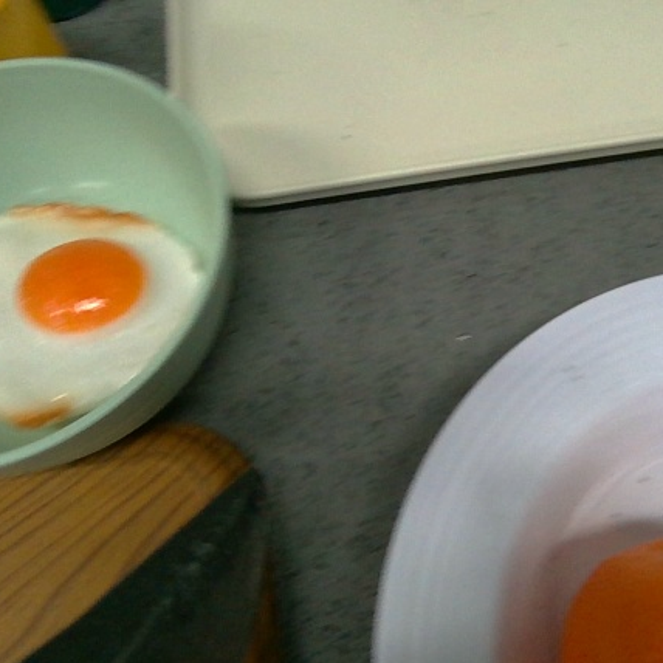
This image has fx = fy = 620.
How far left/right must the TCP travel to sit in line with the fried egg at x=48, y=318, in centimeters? 12.1cm to the left.
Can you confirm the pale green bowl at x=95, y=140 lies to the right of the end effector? No.
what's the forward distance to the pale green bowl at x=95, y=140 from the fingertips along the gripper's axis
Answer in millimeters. 141mm.
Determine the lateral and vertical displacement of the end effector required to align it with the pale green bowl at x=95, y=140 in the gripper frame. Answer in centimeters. 11.3cm to the left; 3.4cm up.
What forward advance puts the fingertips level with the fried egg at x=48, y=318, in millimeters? 97mm.
